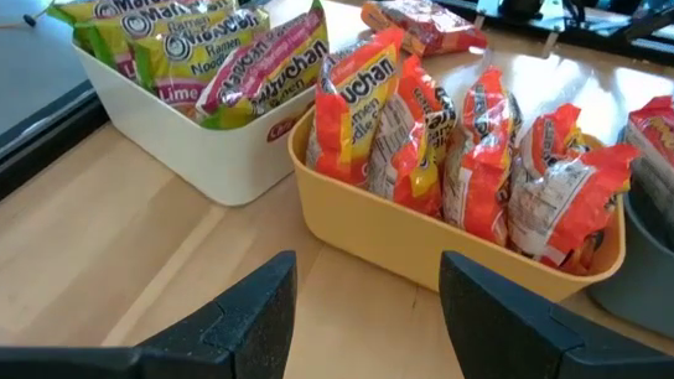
[INFO] the orange noodle pack @ (426, 129)_width: 44 mm
[INFO] closer to camera (the red Maruchan packet @ (440, 32) vs the orange Maruchan packet @ (561, 202)): The orange Maruchan packet
